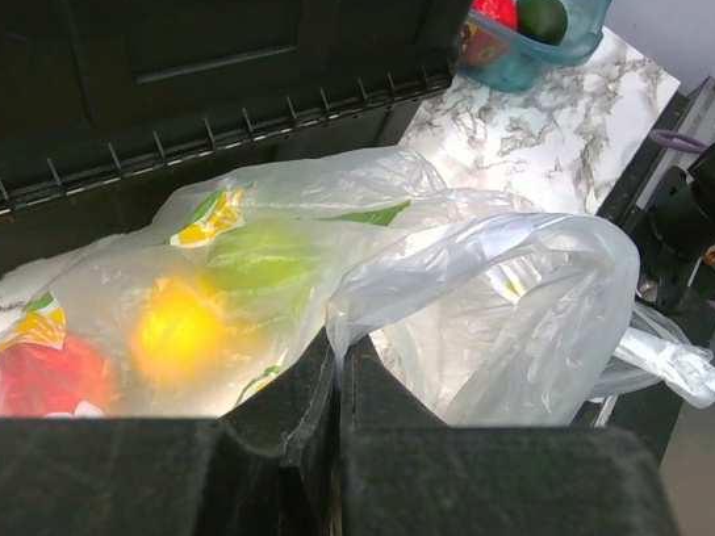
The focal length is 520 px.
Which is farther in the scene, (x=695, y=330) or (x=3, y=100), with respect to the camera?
(x=695, y=330)

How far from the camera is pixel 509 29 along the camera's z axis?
1.585 feet

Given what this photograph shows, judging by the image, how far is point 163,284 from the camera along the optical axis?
30.1 centimetres

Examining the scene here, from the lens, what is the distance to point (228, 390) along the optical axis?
12.03 inches

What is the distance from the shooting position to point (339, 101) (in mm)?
349

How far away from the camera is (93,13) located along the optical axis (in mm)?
226

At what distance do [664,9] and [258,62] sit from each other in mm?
629

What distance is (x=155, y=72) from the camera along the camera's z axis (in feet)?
0.88

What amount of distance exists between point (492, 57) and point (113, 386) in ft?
1.53

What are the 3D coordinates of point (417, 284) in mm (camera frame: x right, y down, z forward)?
(16, 4, 134)

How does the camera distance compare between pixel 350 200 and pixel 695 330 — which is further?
pixel 695 330

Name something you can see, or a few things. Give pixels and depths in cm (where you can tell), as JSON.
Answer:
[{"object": "yellow fruit", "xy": [179, 329], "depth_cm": 30.0}, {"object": "bag", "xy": [480, 298]}]

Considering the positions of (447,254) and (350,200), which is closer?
(447,254)

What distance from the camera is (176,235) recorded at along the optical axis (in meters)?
0.28

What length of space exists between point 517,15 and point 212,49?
1.472 ft

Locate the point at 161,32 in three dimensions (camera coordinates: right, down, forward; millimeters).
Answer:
(-96, -115, 252)

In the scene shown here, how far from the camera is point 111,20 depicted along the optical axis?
0.23 meters

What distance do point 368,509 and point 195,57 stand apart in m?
0.29
